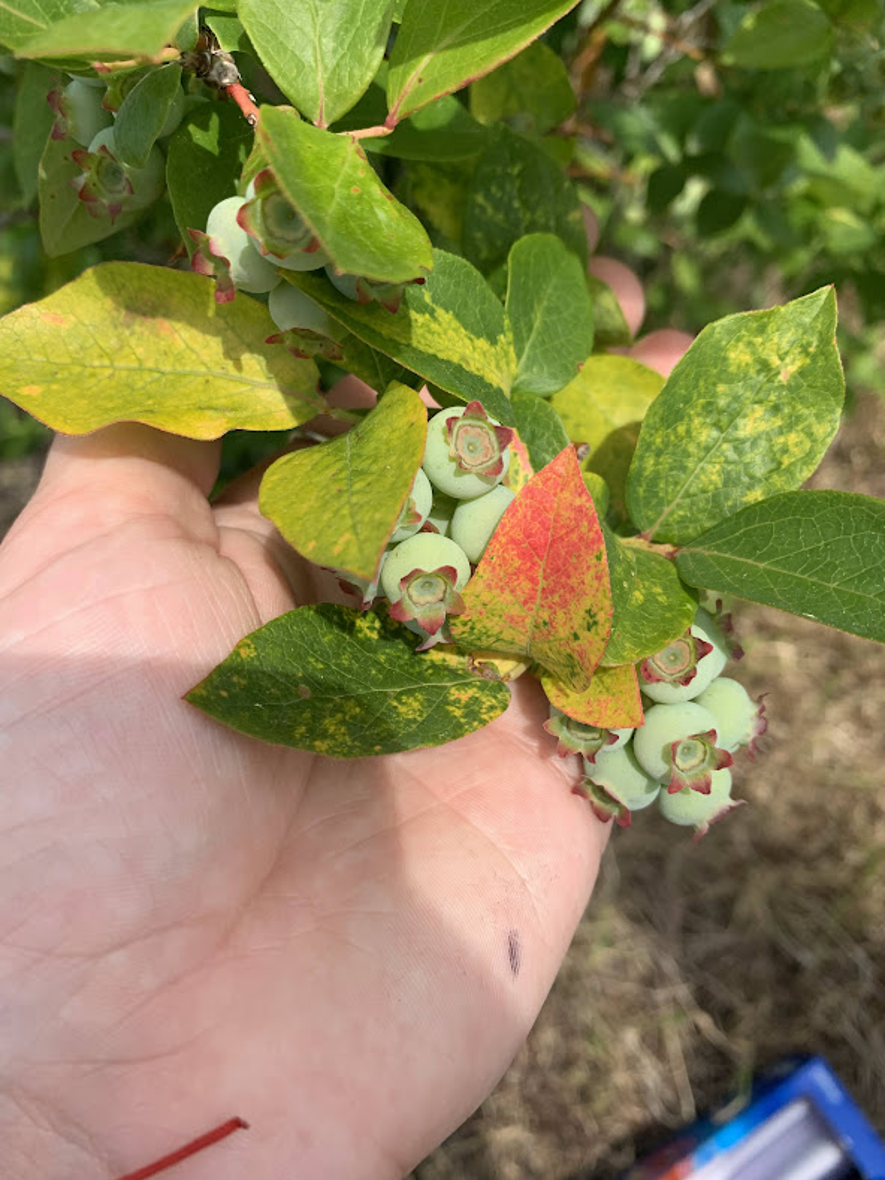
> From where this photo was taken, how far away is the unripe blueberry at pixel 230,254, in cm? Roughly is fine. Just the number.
20
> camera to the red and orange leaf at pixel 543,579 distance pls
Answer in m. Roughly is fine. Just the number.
0.20
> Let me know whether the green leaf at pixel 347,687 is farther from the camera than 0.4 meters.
no
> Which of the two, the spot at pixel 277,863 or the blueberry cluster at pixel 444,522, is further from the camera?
spot at pixel 277,863
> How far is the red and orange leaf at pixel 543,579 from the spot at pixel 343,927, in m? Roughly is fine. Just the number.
0.08
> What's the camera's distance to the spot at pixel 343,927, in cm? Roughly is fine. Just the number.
25
